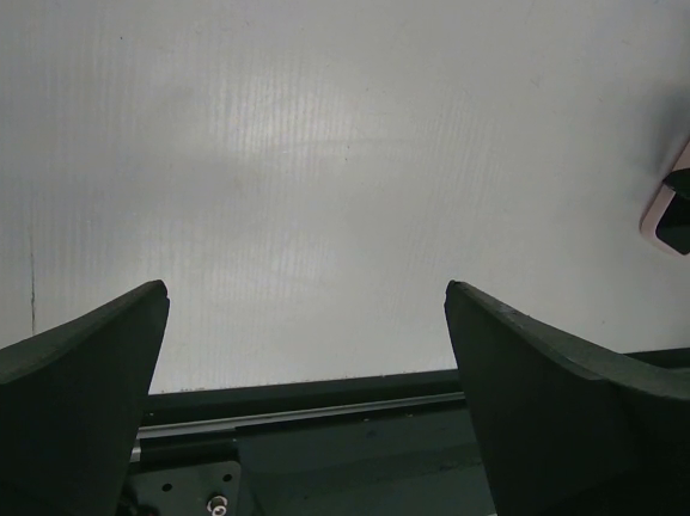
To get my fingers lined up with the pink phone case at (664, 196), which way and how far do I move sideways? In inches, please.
right by 11.9in
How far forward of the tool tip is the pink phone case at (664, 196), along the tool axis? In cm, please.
19.5cm
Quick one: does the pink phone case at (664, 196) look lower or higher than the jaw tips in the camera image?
higher
